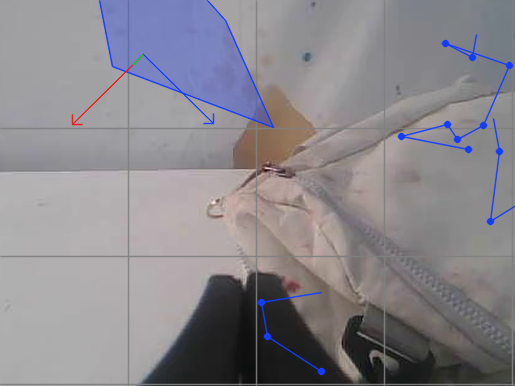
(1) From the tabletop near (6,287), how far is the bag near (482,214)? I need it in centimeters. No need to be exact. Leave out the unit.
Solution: 40
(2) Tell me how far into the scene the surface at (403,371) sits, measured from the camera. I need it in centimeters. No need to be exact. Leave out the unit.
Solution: 32
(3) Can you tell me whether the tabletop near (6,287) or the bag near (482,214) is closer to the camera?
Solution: bag
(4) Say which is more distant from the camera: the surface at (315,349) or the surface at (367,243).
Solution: surface at (367,243)
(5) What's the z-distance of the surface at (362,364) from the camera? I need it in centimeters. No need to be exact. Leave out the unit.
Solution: 32
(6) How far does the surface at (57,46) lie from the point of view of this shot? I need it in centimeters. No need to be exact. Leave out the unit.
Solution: 72
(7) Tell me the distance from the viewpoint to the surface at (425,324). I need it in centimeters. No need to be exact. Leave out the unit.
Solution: 32
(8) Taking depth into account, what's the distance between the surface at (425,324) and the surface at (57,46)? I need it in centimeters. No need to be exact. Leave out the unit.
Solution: 58
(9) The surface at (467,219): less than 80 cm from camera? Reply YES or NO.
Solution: YES
